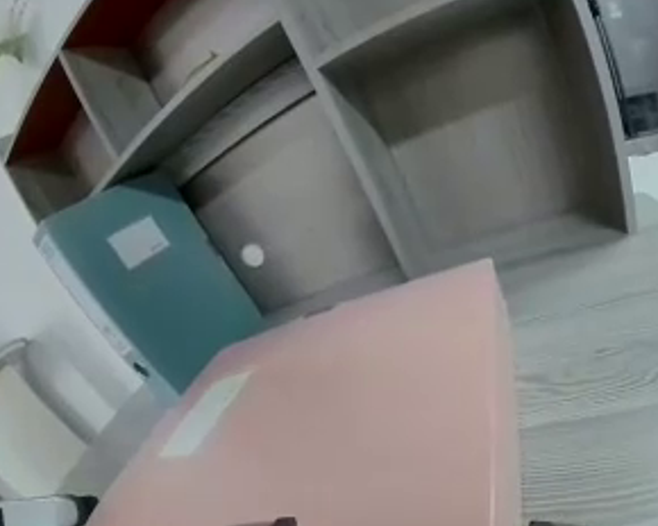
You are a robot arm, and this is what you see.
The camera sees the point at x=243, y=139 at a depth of 55.0 centimeters.
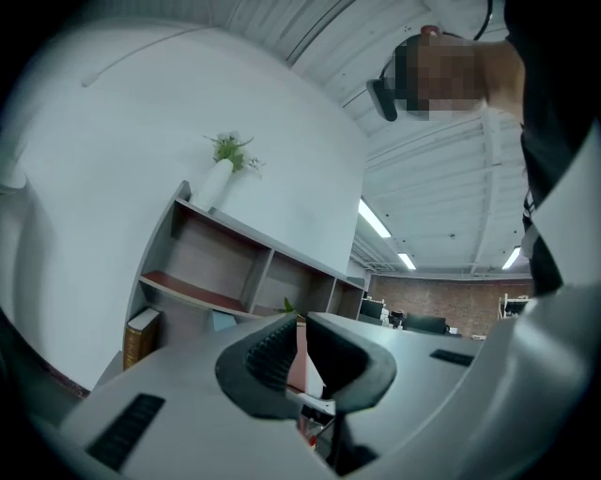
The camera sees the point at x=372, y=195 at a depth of 211.5 centimeters.
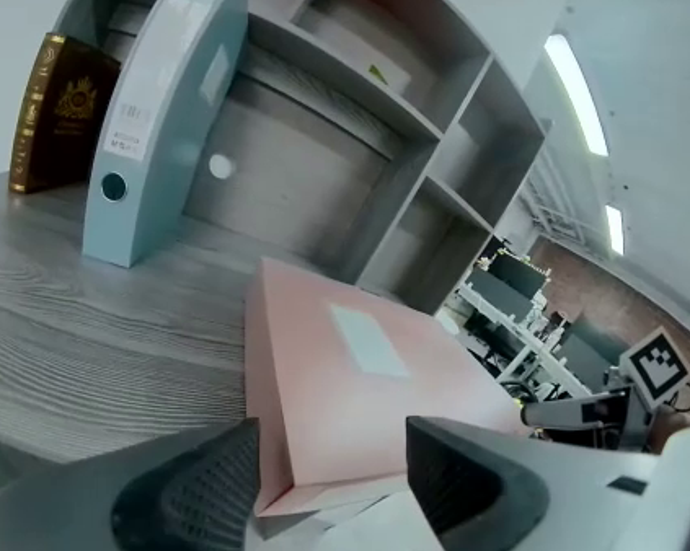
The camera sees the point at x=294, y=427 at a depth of 10.3 centimeters.
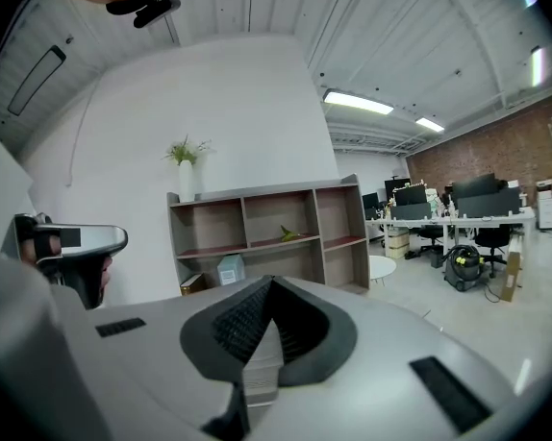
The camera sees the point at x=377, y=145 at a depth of 327.4 centimeters.
